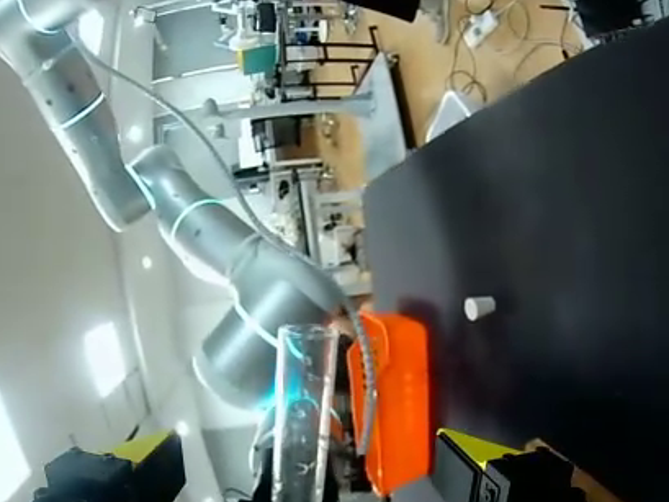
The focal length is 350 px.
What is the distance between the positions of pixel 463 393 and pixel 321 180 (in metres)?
4.470

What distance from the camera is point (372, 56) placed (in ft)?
7.514

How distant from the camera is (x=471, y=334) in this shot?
1.183ft

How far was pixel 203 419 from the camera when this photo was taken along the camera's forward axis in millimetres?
4965

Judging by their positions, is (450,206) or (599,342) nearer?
(599,342)

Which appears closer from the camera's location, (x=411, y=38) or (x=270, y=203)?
(x=411, y=38)

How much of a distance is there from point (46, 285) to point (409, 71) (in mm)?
2892

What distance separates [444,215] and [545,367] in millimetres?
214

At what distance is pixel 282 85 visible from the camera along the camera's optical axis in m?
2.365

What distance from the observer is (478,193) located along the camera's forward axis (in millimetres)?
326

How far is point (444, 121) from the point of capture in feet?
4.106

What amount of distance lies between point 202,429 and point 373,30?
5964 mm

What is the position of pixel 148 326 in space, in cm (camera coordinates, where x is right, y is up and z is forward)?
(-228.2, -86.5, 374.9)

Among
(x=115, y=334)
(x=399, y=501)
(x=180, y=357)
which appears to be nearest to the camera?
(x=399, y=501)

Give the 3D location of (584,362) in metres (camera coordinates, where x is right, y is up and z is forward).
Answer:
(0.186, -0.071, 0.197)

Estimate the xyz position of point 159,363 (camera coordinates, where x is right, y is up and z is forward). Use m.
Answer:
(-2.218, -1.380, 3.833)

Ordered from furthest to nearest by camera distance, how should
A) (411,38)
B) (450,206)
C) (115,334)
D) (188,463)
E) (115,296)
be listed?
(188,463) > (115,296) > (115,334) > (411,38) > (450,206)

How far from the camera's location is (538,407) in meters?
0.243

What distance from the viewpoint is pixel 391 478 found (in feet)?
1.455

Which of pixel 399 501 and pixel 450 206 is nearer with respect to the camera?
pixel 450 206

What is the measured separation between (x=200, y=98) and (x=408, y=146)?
4.512 m

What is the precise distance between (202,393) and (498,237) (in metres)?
5.674

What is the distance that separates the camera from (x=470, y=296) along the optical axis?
0.360m
